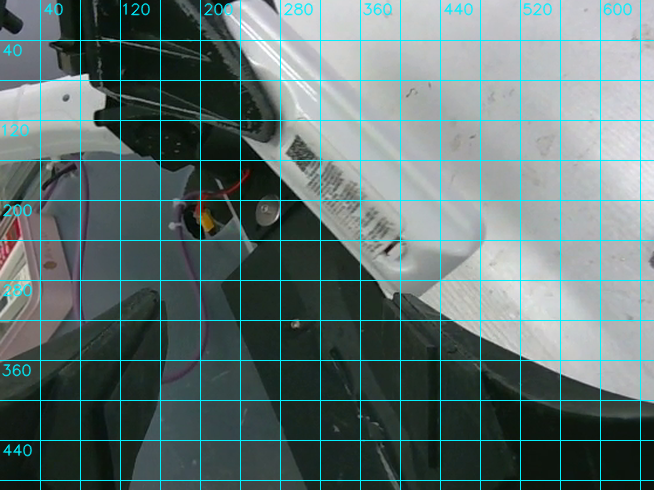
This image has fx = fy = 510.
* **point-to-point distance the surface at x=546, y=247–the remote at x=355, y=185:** 7 inches
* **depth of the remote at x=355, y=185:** 7 inches
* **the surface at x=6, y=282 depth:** 28 inches
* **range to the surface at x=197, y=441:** 18 inches
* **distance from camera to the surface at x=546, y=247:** 13 inches
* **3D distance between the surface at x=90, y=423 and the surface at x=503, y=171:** 12 inches
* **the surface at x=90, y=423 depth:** 3 inches
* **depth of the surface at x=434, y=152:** 15 inches
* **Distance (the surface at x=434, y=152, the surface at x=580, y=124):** 4 inches
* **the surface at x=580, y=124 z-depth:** 13 inches
